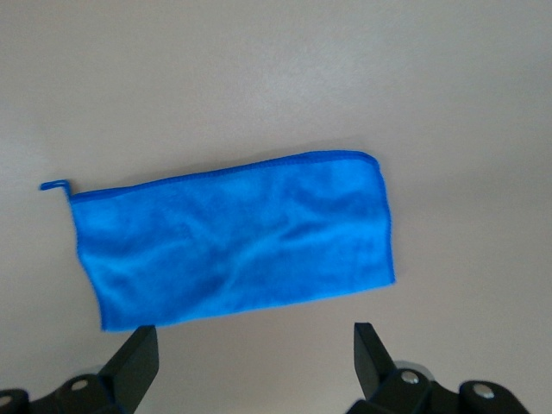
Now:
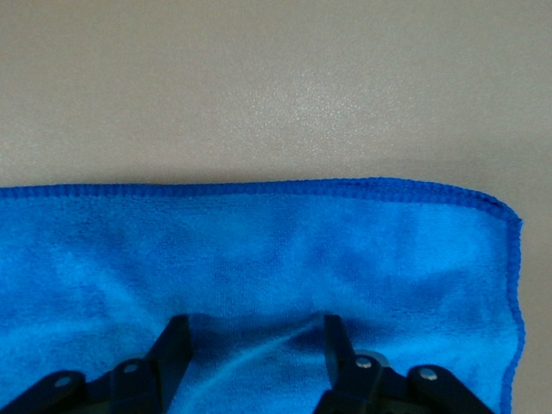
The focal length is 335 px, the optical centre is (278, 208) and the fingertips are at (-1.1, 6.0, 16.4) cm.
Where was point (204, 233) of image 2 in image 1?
[230, 191]
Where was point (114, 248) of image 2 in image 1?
[190, 205]
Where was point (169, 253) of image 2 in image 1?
[216, 203]
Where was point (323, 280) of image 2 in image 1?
[290, 205]
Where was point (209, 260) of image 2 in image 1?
[235, 204]
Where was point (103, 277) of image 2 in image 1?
[187, 219]
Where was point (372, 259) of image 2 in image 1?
[312, 191]
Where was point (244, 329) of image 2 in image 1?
[256, 233]
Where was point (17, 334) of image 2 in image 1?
[155, 249]
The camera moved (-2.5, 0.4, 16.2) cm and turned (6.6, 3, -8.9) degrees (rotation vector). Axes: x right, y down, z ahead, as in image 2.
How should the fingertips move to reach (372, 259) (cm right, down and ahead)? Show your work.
Match in image 1: (312, 191)
Lens distortion: small
Without the rotation = (312, 191) rotated by (-6.6, -3, 8.9) degrees = (294, 234)
Disparity in x = 294 - 372 = -78 px
Pixels from centre = 294 - 278 = 16 px
Depth = (focal length × move right - pixels from centre × move ahead) / disparity = (335 × (-2.5) - 16 × 16.2) / (-78) = (-837.5 - 259.2) / (-78) = -1096.7 / (-78) = 14.1 cm
Right of the camera = (x - centre x) × depth / focal length = (372 - 278) × 14.1 / 335 = 4.0 cm
Down from the camera = (y - centre y) × depth / focal length = (259 - 208) × 14.1 / 335 = 2.1 cm
From the fingertips = (right, down, depth) - fingertips = (4.0, 2.1, 14.1) - (-1.1, 6.0, 16.4) = (5.1, -3.9, -2.3) cm
If I closed now, would that point be between the fingertips? no
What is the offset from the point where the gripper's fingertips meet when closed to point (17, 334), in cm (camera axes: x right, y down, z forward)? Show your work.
Match in image 1: (155, 249)
Lens distortion: small
Without the rotation = (155, 249) rotated by (-6.6, -3, 8.9) degrees = (124, 268)
Disparity in x = 124 - 17 = 107 px
Pixels from centre = 124 - 278 = -154 px
Depth = (focal length × move right - pixels from centre × move ahead) / disparity = (335 × (-2.5) - (-154) × 16.2) / 107 = (-837.5 - (-2494.8)) / 107 = 1657.3 / 107 = 15.5 cm
Right of the camera = (x - centre x) × depth / focal length = (17 - 278) × 15.5 / 335 = -12.1 cm
Down from the camera = (y - centre y) × depth / focal length = (334 - 208) × 15.5 / 335 = 5.8 cm
From the fingertips = (right, down, depth) - fingertips = (-12.1, 5.8, 15.5) - (-1.1, 6.0, 16.4) = (-11.0, -0.2, -0.9) cm
If I closed now, would that point be between the fingertips? no
